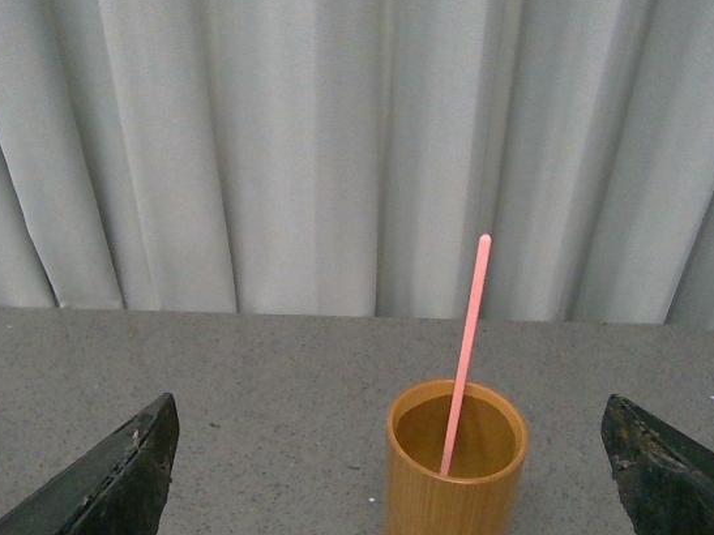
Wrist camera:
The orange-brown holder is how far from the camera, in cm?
It's about 26.8 centimeters away.
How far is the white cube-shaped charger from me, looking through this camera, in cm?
I don't see any white cube-shaped charger in this image.
